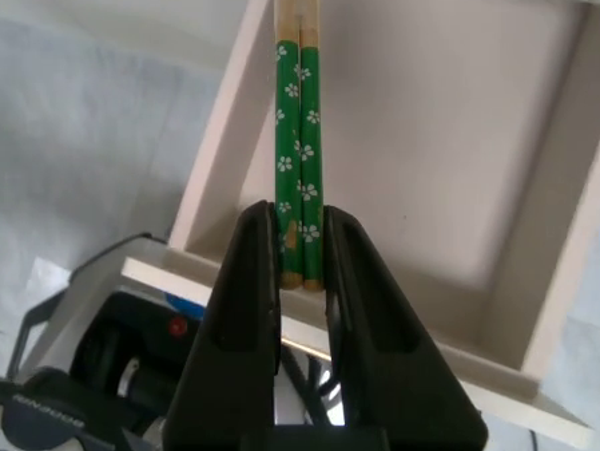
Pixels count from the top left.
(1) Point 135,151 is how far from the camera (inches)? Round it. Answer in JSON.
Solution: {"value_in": 39}
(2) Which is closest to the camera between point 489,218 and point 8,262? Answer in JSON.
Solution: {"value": "point 489,218"}
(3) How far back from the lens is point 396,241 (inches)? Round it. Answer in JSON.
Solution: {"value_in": 22}
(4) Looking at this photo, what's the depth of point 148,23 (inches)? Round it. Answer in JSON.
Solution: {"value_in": 24}
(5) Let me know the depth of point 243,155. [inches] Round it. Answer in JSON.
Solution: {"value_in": 20}
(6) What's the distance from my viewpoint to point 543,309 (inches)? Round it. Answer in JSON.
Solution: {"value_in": 16}
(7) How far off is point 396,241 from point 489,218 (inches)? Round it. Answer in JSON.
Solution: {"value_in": 4}
